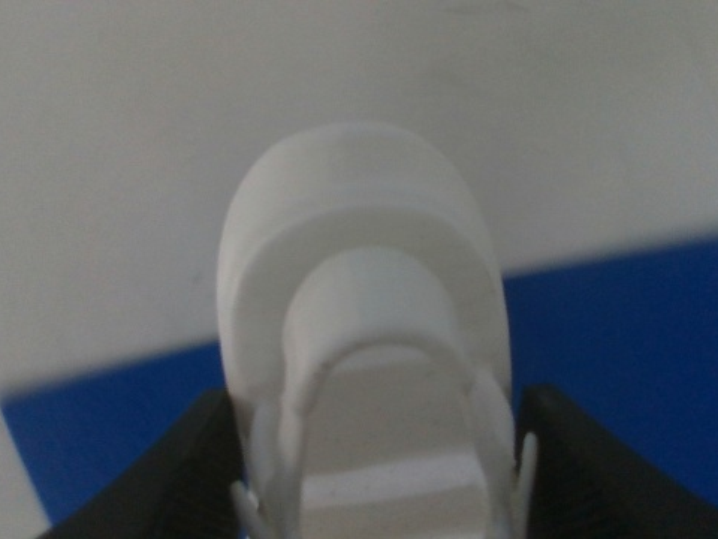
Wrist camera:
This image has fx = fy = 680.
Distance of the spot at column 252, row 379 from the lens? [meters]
0.147 meters from the camera.
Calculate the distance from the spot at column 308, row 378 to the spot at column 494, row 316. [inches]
Estimated: 1.8 inches.
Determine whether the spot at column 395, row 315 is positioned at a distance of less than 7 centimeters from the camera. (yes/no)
no
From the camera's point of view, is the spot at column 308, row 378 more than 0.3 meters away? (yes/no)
no
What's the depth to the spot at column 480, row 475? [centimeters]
Estimated at 13.8 centimeters.
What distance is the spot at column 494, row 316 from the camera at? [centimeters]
15.2 centimeters or so.
